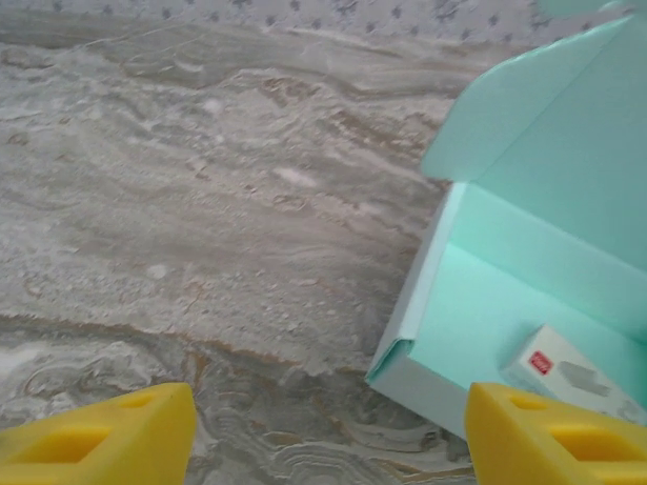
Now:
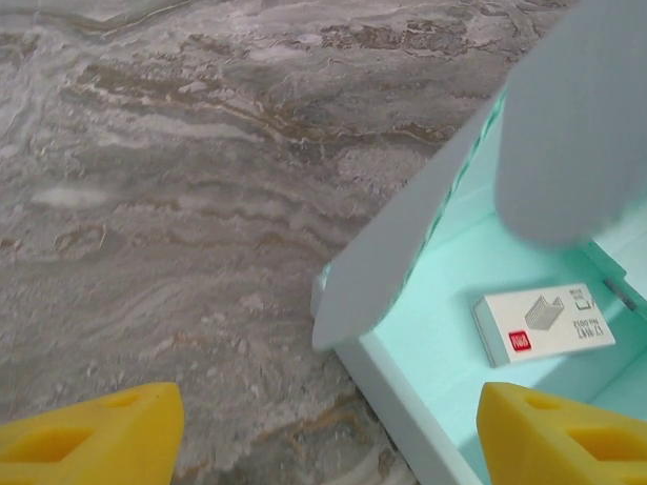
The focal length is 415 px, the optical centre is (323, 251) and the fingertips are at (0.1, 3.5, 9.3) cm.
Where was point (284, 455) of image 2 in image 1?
[354, 390]
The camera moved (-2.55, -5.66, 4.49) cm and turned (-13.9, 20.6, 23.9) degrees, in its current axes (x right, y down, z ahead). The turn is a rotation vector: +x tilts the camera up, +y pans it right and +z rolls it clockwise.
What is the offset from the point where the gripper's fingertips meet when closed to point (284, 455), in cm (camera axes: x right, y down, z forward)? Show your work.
Same point in image 1: (354, 390)
Lens distortion: small
With the camera's turn undone = (354, 390) rotated by (13.9, -20.6, -23.9) degrees = (240, 295)
Shift in y = 295 - 455 = -160 px
Pixels from centre = 295 - 251 = 44 px
Depth = (focal length * move down - pixels from centre * move ahead) / shift = (415 * (-5.66) - 44 * 4.49) / (-160) = (-2348.9 - 197.56) / (-160) = -2546.46 / (-160) = 15.9 cm
Right of the camera = (x - centre x) * depth / focal length = (284 - 323) * 15.9 / 415 = -1.5 cm
Down from the camera = (y - centre y) * depth / focal length = (455 - 251) * 15.9 / 415 = 7.8 cm
Offset = (right, down, depth) - fingertips = (-1.5, 7.8, 15.9) - (0.1, 3.5, 9.3) = (-1.6, 4.3, 6.6) cm
Between the fingers? no
